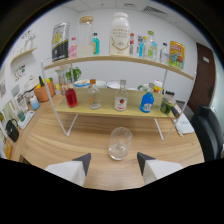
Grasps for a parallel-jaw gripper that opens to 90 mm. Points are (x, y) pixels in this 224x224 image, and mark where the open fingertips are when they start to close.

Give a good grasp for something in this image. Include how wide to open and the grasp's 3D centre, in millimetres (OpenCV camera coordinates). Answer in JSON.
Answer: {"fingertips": [[107, 138], [134, 143]], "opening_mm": 83, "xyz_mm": [27, 87, 256]}

